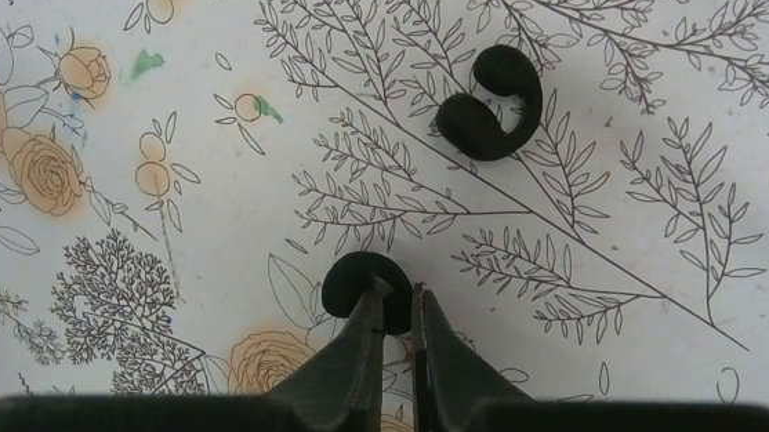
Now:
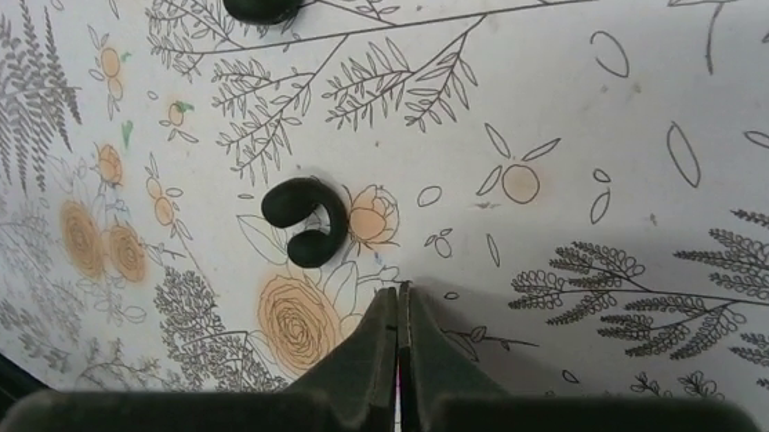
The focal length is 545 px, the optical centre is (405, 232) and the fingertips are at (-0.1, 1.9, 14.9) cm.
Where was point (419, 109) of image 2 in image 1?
[554, 314]
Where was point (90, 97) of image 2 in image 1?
out of view
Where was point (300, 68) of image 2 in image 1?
[456, 195]
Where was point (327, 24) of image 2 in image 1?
[516, 186]
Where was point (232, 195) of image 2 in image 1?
[278, 233]
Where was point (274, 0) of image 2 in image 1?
[494, 146]
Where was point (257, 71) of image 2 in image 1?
[401, 158]
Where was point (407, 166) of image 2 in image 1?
[510, 344]
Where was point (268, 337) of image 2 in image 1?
[233, 371]
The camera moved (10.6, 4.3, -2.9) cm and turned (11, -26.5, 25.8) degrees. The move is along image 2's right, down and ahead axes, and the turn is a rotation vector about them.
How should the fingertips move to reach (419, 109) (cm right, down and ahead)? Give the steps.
Match in image 1: (554, 314)
Lens distortion: small
Corrected for the turn = (554, 314) rotated by (-11, 26.5, -25.8) degrees = (960, 295)
Parallax in x = 960 − 419 = 541 px
Pixels from centre = 960 − 405 = 555 px
Depth = (focal length × move right − pixels from centre × move ahead) ÷ parallax = (545 × 10.6 − 555 × (-2.9)) ÷ 541 = (5777 − (-1609.5)) ÷ 541 = 7386.5 ÷ 541 = 13.7 cm
Right of the camera = (x − centre x) × depth ÷ focal length = (419 − 405) × 13.7 ÷ 545 = 0.4 cm
Down from the camera = (y − centre y) × depth ÷ focal length = (109 − 232) × 13.7 ÷ 545 = -3.1 cm
Offset = (right, down, depth) − fingertips = (0.4, -3.1, 13.7) − (-0.1, 1.9, 14.9) = (0.5, -5.0, -1.2) cm
Would the fingertips close on that exact spot? no
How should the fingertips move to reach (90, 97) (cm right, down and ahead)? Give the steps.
Match in image 1: out of view, so can't triangulate
Depth ≈ 22.4 cm
Right of the camera ≈ -13.1 cm
Down from the camera ≈ -5.6 cm
Offset = (right, down, depth) − fingertips = (-13.1, -5.6, 22.4) − (-0.1, 1.9, 14.9) = (-13.0, -7.5, 7.5) cm
Would the fingertips close on that exact spot? no
